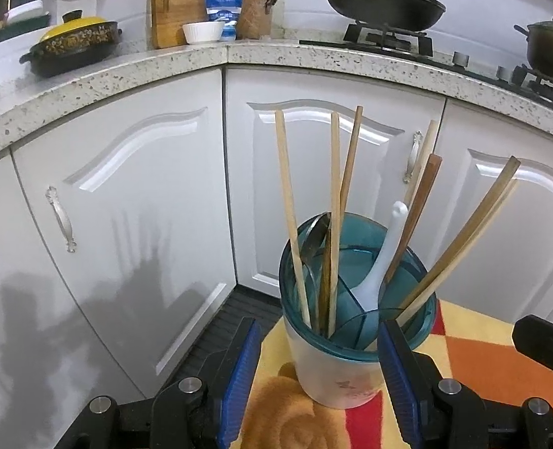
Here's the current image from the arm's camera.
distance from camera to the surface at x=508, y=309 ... 598mm
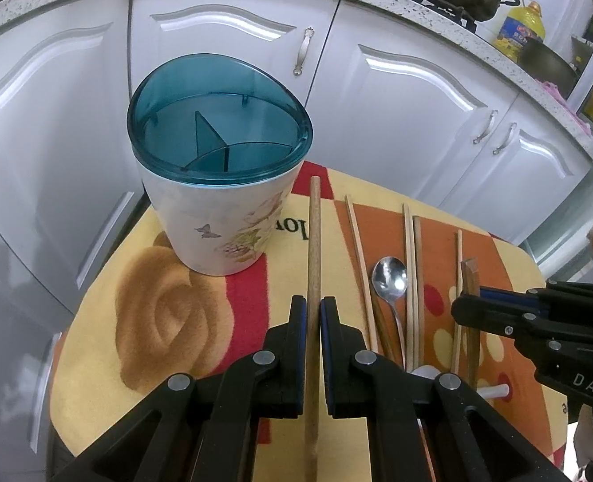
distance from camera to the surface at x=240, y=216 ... 156mm
